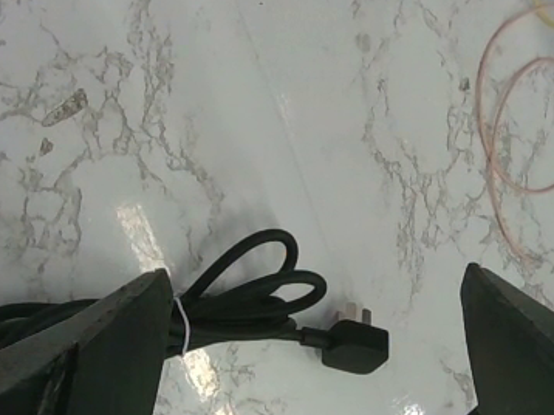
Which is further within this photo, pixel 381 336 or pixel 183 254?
pixel 381 336

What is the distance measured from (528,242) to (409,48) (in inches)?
7.43

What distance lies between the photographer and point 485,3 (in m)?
0.456

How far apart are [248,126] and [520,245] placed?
0.256 m

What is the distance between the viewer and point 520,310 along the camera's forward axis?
10.9 centimetres

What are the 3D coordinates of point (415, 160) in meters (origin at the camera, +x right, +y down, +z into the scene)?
(0.097, -0.033, 0.419)

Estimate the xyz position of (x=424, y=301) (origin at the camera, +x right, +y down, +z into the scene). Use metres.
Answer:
(0.105, 0.066, 0.423)

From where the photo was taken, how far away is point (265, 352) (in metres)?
0.360

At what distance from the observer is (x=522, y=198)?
18.75 inches

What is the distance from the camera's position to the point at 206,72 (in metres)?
0.343

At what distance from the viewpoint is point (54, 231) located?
11.95 inches

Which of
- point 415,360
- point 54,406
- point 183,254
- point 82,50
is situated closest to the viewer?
point 54,406

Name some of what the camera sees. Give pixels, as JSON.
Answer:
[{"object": "black power cord", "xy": [235, 299]}]

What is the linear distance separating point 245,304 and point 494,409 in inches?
8.60

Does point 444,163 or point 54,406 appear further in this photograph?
point 444,163

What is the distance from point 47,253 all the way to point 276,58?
0.169 m

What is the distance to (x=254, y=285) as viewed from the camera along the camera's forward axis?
0.991 feet

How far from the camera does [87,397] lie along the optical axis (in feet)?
0.322
